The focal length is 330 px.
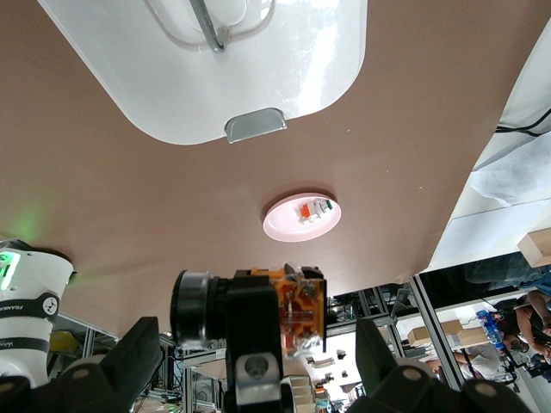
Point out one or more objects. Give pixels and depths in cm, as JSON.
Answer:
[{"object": "switch", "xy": [316, 208], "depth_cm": 75.5}]

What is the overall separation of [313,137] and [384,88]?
138 millimetres

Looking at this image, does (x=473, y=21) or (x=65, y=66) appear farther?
(x=473, y=21)

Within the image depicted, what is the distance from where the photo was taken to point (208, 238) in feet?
2.618

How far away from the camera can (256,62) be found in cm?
29.2

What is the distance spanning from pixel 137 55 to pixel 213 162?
0.327 m

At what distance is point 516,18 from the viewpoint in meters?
0.466

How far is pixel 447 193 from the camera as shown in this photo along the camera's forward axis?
811mm

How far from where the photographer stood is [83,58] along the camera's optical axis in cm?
26.8

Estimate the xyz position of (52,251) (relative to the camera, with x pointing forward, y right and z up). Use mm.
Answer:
(731, -499, -92)

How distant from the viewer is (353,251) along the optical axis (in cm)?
99.2

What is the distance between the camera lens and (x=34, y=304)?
0.681 meters

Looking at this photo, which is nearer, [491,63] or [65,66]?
[65,66]

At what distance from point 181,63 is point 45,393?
0.255 meters

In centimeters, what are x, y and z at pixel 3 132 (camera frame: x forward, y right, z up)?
(47.2, -39.3, 11.2)

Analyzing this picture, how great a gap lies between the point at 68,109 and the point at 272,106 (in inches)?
12.48

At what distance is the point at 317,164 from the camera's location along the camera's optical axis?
646 mm

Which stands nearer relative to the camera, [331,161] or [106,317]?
[331,161]
